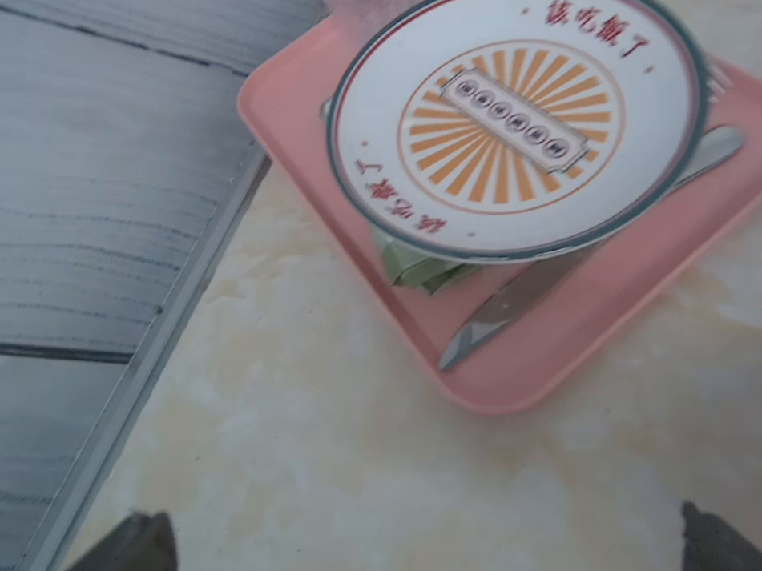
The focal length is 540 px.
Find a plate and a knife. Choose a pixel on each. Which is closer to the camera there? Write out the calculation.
Plate: pixel (516, 115), depth ≈ 28.7 cm
Knife: pixel (516, 299), depth ≈ 25.2 cm
Depths: 25.2 < 28.7
Closer to the camera: knife
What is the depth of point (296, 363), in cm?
27.1
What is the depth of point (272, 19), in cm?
45.4
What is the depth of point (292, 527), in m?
0.230
